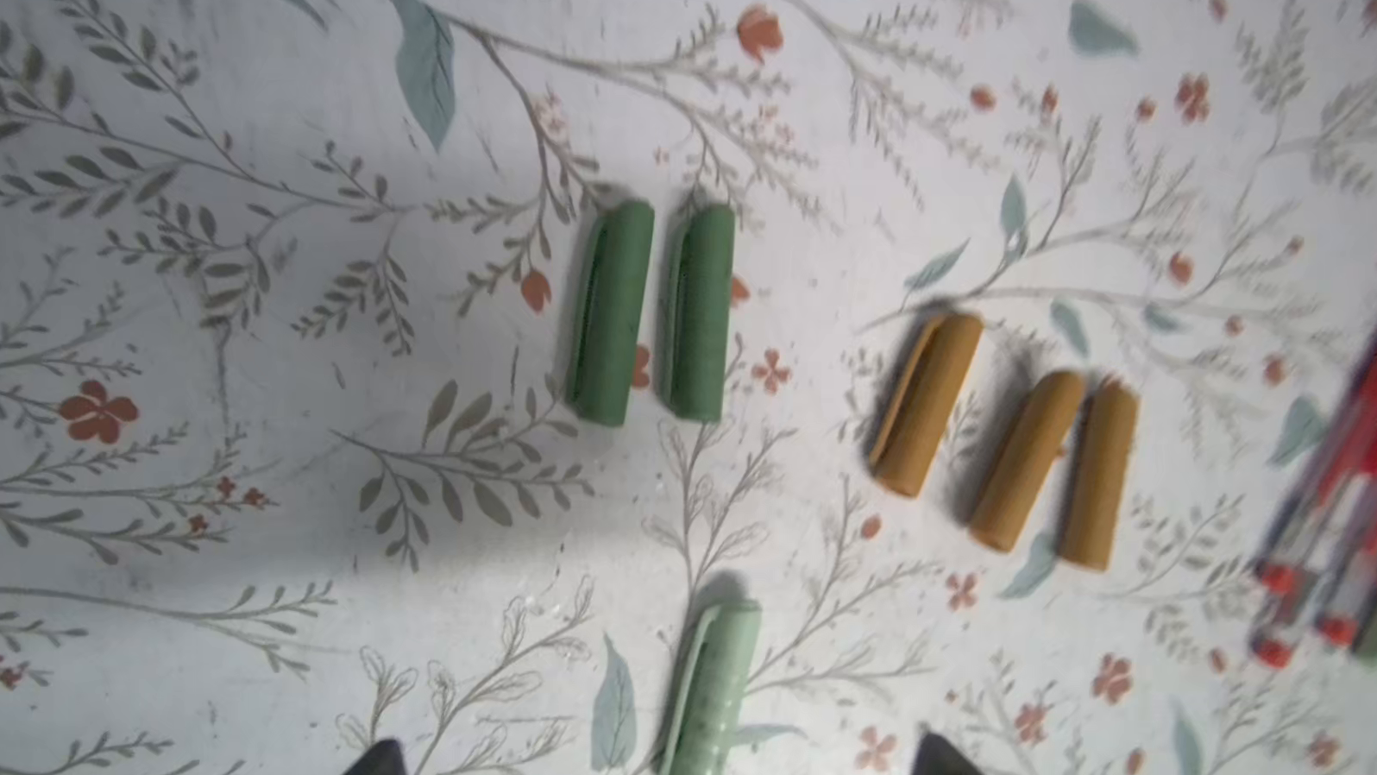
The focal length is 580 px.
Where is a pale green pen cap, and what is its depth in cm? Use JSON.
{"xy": [711, 710], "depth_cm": 15.8}
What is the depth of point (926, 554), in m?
0.186
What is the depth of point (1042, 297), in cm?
19.7
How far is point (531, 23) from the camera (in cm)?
16.2
